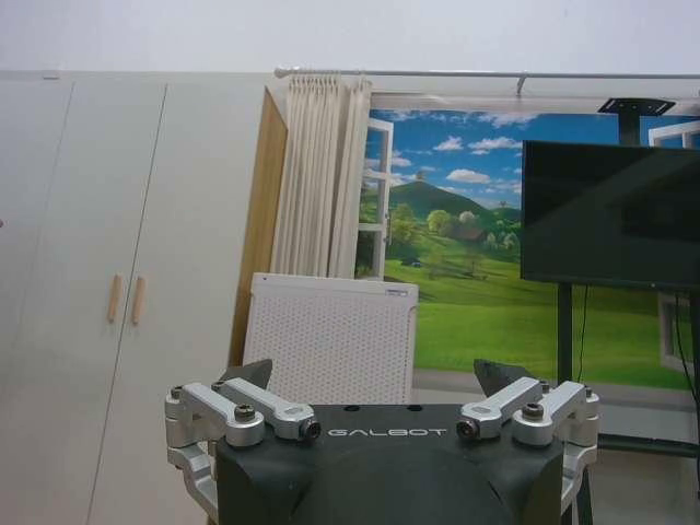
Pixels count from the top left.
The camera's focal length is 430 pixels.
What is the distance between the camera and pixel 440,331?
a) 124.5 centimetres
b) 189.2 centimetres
b
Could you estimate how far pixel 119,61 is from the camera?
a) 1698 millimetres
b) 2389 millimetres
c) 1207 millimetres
b
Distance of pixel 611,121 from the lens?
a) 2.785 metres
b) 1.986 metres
b
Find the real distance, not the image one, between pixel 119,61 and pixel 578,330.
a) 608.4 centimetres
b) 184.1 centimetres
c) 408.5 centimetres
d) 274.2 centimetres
d
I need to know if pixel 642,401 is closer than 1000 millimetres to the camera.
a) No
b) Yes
a
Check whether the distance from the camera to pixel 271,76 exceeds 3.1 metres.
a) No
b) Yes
a
